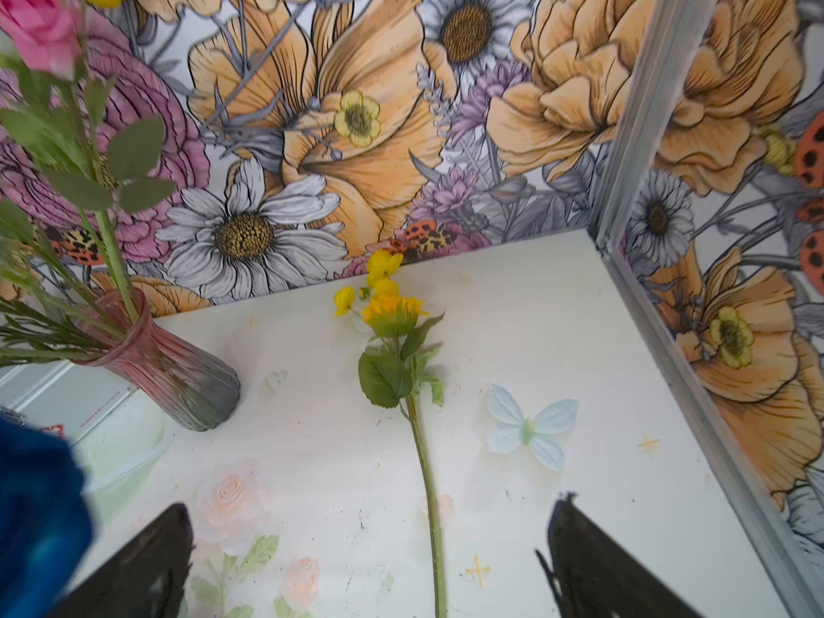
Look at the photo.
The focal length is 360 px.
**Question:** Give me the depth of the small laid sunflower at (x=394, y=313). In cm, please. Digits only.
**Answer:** 48.3

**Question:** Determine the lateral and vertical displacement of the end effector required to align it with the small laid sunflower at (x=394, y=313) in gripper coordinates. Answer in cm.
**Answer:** 3.2 right / 13.0 down

